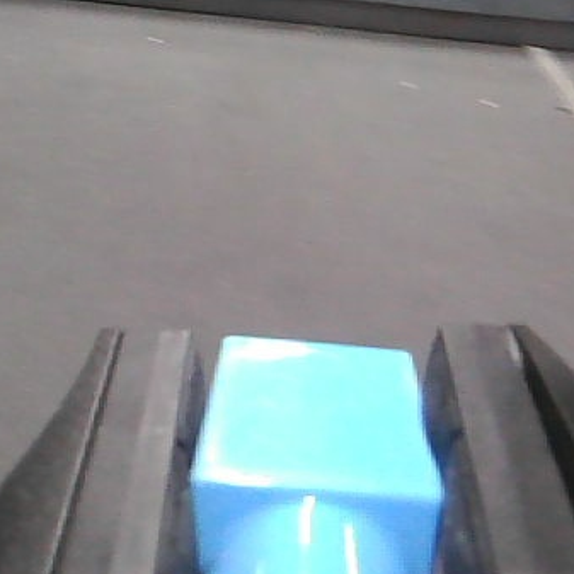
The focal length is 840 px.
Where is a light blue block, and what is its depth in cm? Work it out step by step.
Location: (317, 491)
Opposite edges: (193, 467), (435, 467)
Size in pixels = 435 − 193 = 242 px
True size ≈ 2.8 cm
Depth = focal length × true size ÷ size in pixels = 840 × 2.8 ÷ 242 = 9.7 cm
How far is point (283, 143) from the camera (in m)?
0.79
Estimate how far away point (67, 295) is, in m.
0.56
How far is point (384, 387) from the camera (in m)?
0.11
